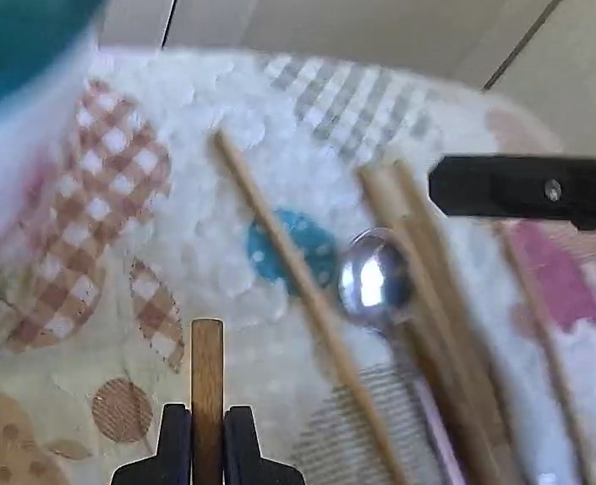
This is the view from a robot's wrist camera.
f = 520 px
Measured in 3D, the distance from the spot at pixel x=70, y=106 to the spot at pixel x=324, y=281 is 14.3 centimetres.
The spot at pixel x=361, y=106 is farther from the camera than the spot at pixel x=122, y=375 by 13.4 centimetres.
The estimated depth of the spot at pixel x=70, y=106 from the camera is 9.1 centimetres.
